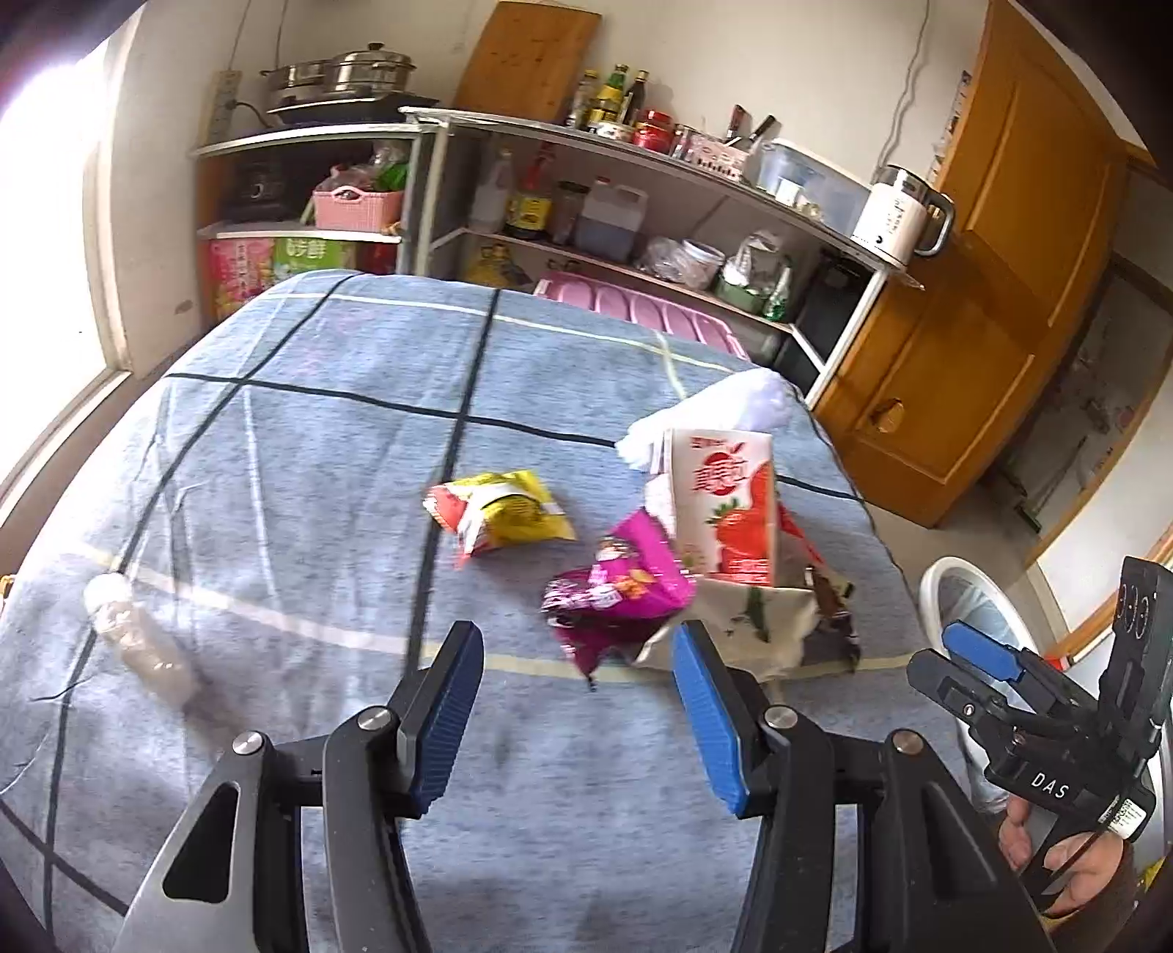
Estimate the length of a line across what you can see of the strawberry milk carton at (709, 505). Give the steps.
Actual span: about 5.9 cm
Edges: (645, 503), (776, 509)
Span in pixels = sqrt((776 - 645)^2 + (509 - 503)^2) = 131 px
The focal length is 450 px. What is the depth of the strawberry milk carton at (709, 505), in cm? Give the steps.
Distance from the camera = focal length * actual span / span in pixels = 450 * 5.9 / 131 = 20.3 cm
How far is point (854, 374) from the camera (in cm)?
107.0
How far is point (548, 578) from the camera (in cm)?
20.9
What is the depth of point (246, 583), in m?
0.157
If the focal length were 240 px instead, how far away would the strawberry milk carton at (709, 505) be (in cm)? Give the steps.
Distance from the camera = focal length * actual span / span in pixels = 240 * 5.9 / 131 = 10.8 cm
